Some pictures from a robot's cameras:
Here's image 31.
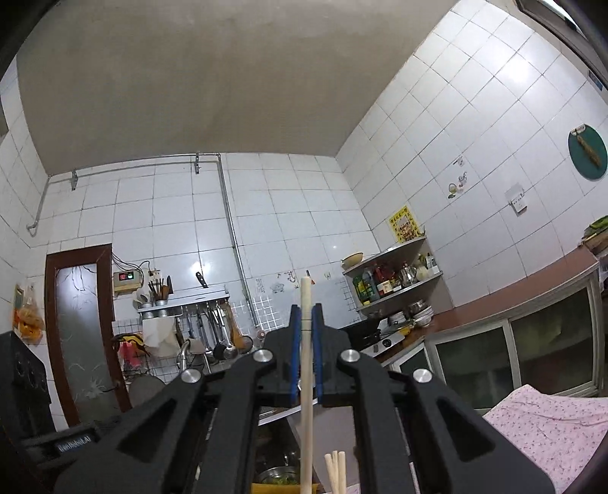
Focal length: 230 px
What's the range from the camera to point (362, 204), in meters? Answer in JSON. {"answer_m": 2.35}
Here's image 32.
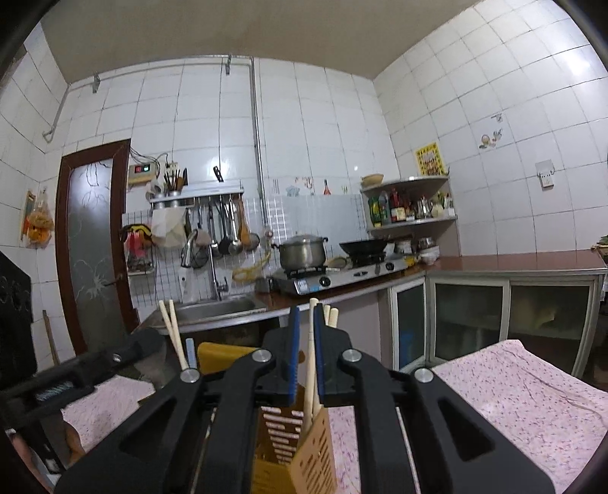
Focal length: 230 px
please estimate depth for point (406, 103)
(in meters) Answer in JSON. {"answer_m": 1.75}
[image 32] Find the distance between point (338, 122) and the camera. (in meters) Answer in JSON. {"answer_m": 1.80}
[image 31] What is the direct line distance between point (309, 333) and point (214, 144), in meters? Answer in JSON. {"answer_m": 2.14}
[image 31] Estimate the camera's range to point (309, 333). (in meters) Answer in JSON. {"answer_m": 0.11}
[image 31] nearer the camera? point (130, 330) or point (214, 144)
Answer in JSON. {"answer": "point (130, 330)"}
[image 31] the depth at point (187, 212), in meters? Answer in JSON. {"answer_m": 1.58}
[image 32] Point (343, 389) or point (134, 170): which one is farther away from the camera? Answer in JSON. {"answer": "point (134, 170)"}
